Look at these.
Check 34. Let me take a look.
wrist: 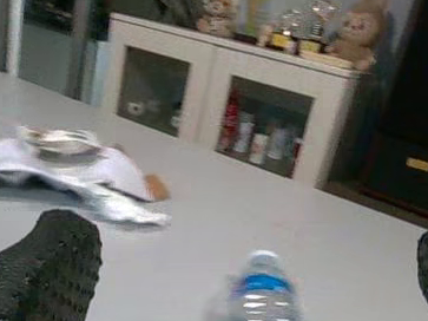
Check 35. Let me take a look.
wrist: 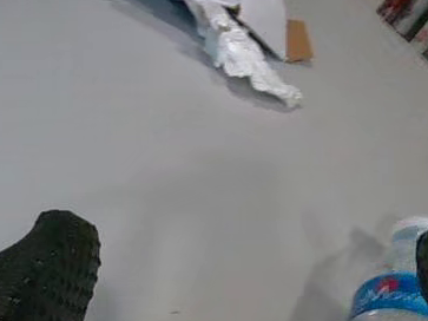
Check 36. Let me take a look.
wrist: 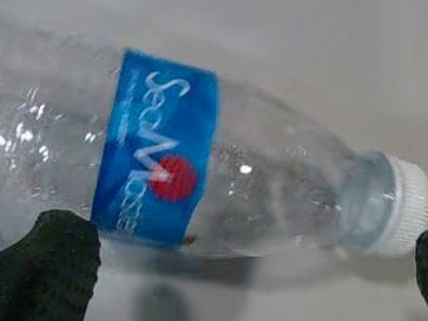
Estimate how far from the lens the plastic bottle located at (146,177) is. Around 11.7 centimeters
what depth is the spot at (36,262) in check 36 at Around 7.4 centimeters
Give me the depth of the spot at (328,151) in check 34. Around 120.0 centimeters
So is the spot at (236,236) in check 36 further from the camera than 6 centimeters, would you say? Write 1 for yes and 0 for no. 1
